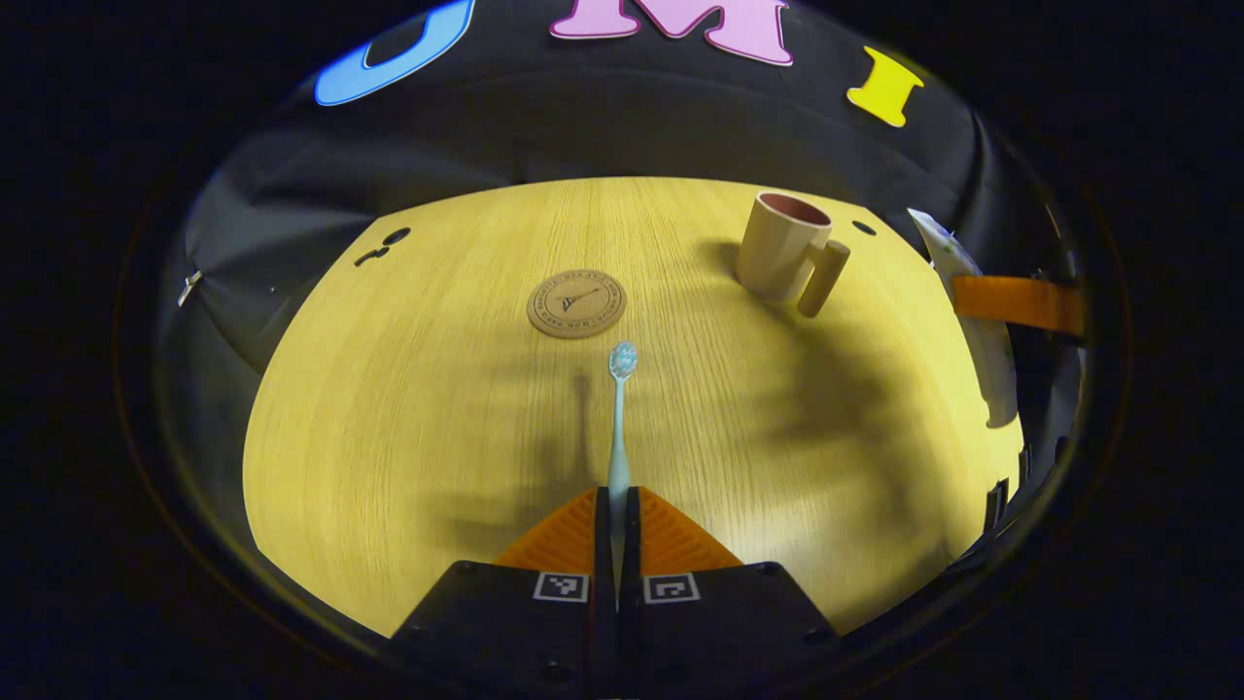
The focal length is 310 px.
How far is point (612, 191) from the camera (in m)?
0.424
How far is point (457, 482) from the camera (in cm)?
17.3
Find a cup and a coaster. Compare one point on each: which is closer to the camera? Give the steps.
Cup: pixel (788, 265), depth ≈ 23.4 cm
Coaster: pixel (576, 304), depth ≈ 27.1 cm
Compare the depths: 23.4 < 27.1
Closer to the camera: cup
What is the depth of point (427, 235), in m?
0.364
